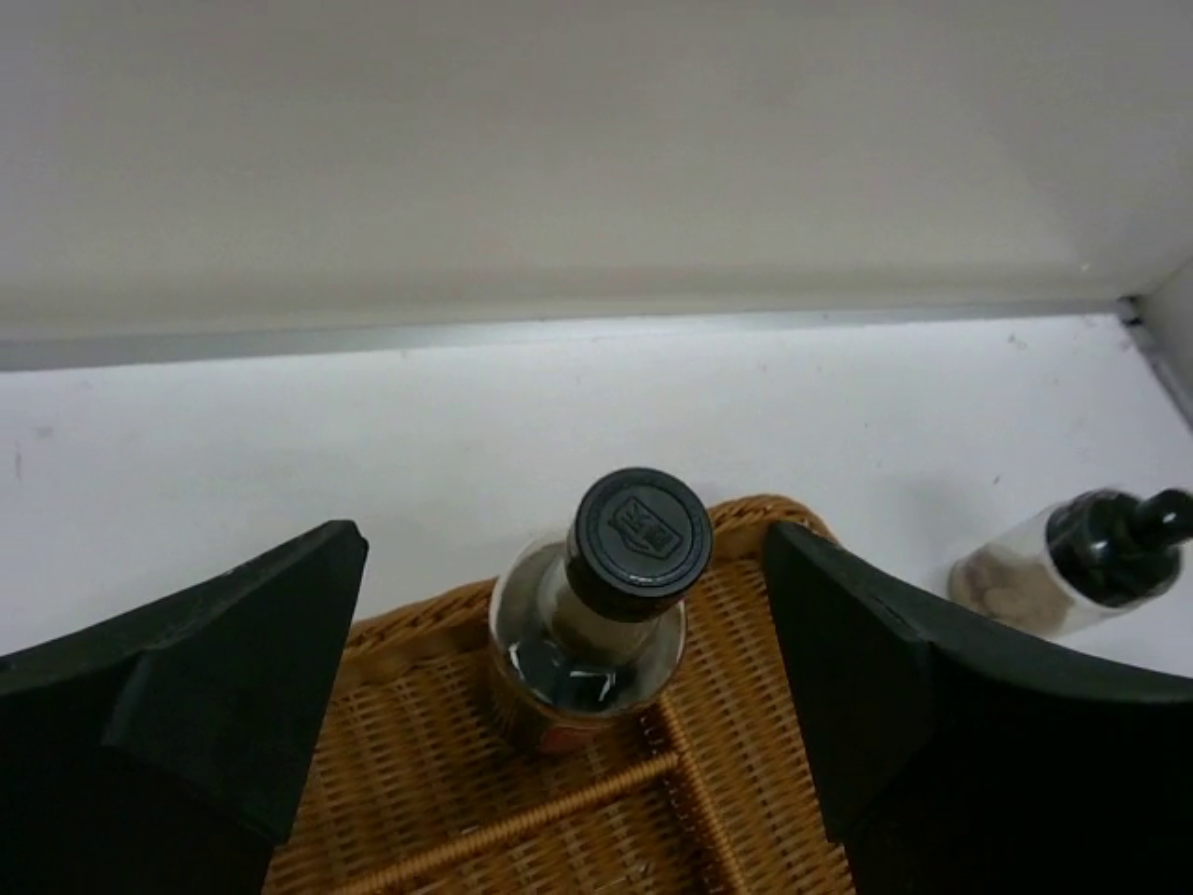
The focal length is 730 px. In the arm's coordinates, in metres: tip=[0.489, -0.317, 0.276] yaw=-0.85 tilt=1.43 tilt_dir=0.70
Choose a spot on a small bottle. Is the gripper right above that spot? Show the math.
Small bottle: at (610, 638)
Where the gripper would land: (520, 663)
Offset right in the picture ~ 0.021 m
Offset up in the picture ~ -0.003 m
Picture right, in the arm's axes = (cos(yaw), sin(yaw)) = (cos(-0.85), sin(-0.85)) = (0.660, -0.751)
Picture up, in the arm's axes = (-sin(yaw), cos(yaw)) = (0.751, 0.660)
Move = offset right * picture right + offset up * picture up = 0.021 * (0.660, -0.751) + (-0.003) * (0.751, 0.660) = (0.012, -0.018) m
Goal = tip + move = (0.489, -0.317) + (0.012, -0.018) = (0.501, -0.335) m
Distance to move = sqrt(0.012**2 + (-0.018)**2) = 0.022 m
Lined up (within 0.02 m)? 0.022 >= 0.02, so no
